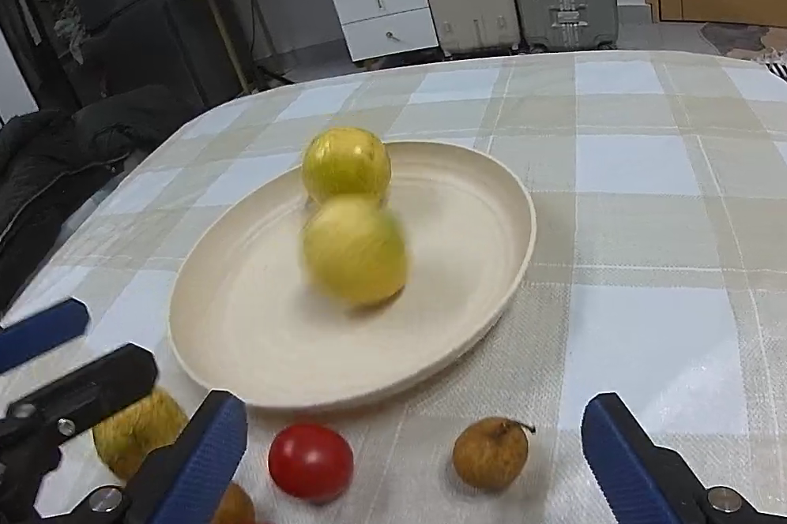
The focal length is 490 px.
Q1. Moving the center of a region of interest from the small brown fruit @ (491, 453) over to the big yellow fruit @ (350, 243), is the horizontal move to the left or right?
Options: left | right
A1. left

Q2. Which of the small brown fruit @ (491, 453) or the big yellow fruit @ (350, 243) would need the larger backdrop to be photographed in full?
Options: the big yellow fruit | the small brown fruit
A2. the big yellow fruit

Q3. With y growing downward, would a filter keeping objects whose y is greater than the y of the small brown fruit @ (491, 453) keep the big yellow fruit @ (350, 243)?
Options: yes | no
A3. no

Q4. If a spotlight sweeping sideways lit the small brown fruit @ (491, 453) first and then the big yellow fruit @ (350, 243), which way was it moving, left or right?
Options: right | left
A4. left

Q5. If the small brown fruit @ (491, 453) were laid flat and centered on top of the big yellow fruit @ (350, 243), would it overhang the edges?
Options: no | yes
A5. no

